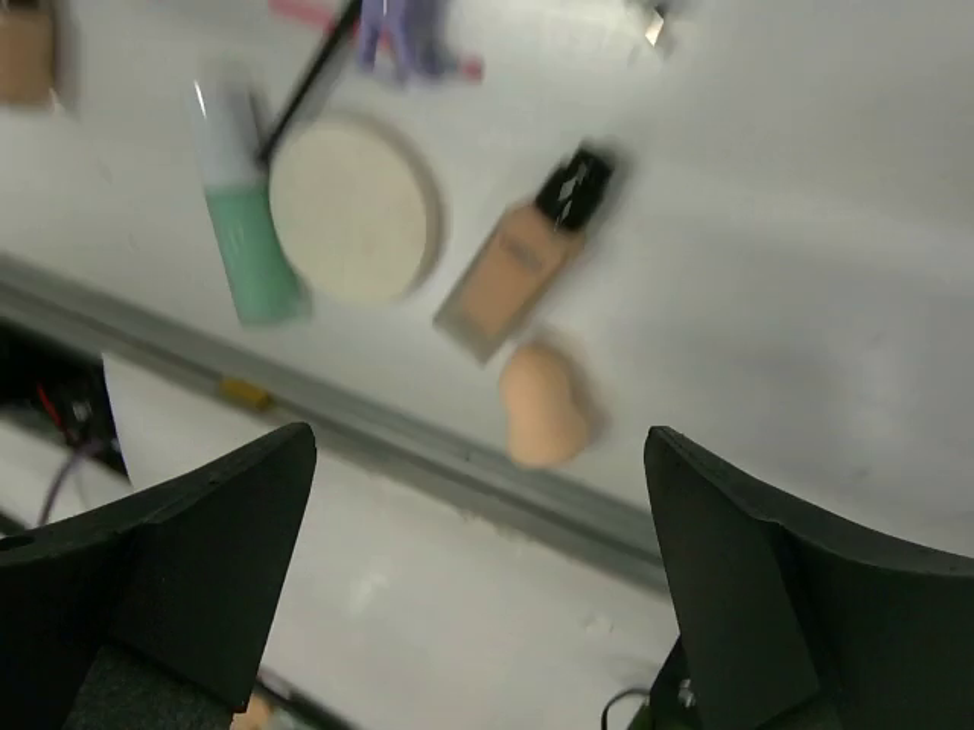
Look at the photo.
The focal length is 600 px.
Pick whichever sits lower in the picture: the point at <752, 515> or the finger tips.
the point at <752, 515>
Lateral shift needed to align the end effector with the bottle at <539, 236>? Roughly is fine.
right: 20 mm
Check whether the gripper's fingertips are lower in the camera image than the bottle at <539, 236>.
yes
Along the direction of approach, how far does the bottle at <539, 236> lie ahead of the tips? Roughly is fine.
about 105 mm
